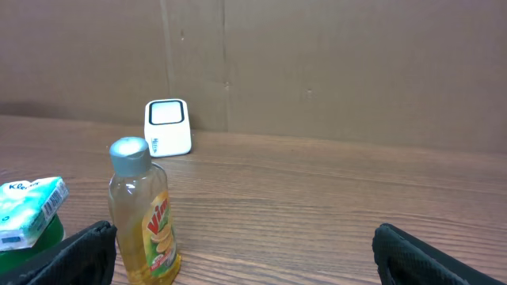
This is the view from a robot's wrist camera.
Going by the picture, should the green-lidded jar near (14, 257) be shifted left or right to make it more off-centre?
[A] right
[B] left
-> [B] left
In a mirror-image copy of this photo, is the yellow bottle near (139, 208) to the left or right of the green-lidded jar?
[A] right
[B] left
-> [B] left
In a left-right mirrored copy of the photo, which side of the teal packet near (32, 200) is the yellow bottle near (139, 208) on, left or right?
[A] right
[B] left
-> [B] left
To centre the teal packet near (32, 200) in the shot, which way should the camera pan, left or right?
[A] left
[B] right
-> [A] left
